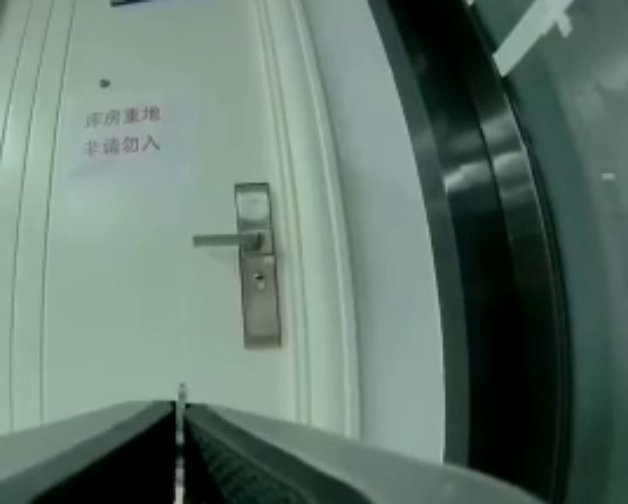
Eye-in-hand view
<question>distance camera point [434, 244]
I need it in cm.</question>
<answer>74 cm</answer>
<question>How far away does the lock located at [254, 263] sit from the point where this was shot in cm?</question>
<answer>70 cm</answer>
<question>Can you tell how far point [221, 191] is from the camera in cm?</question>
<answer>72 cm</answer>
